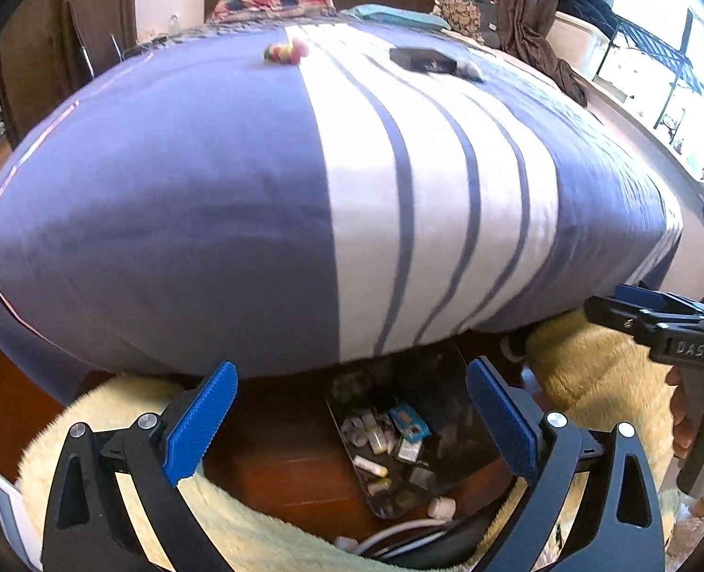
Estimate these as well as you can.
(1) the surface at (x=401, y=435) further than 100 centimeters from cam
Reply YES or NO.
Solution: NO
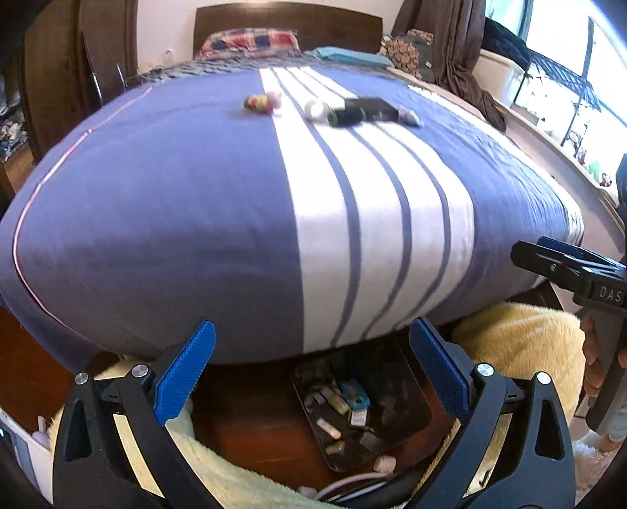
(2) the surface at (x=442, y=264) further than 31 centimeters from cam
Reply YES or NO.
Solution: NO
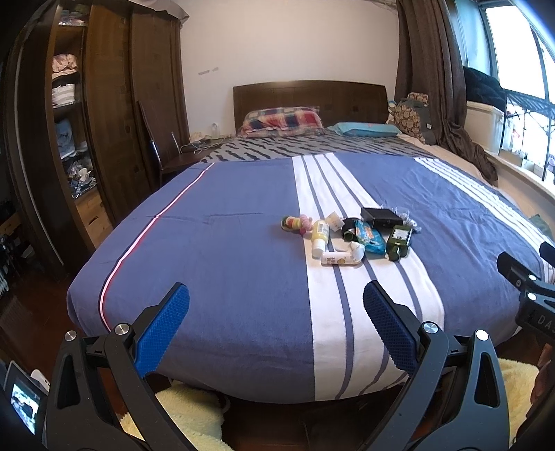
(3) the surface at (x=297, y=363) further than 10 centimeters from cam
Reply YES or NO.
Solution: YES
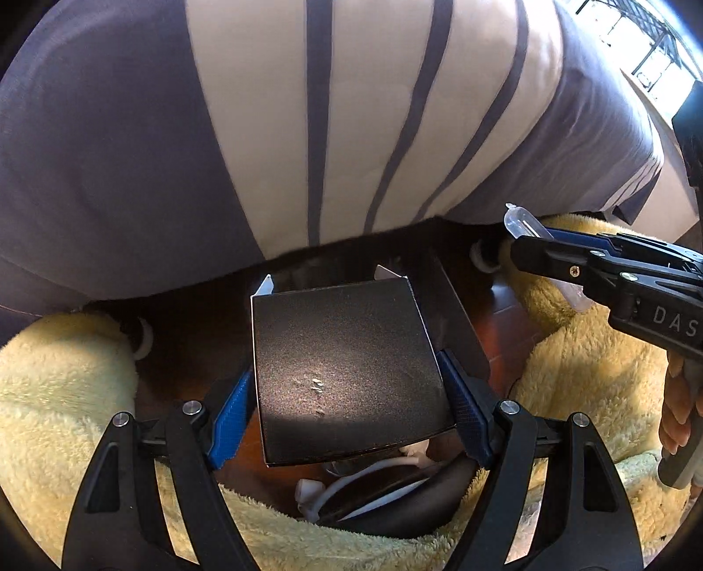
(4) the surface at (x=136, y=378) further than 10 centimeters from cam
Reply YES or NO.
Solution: YES
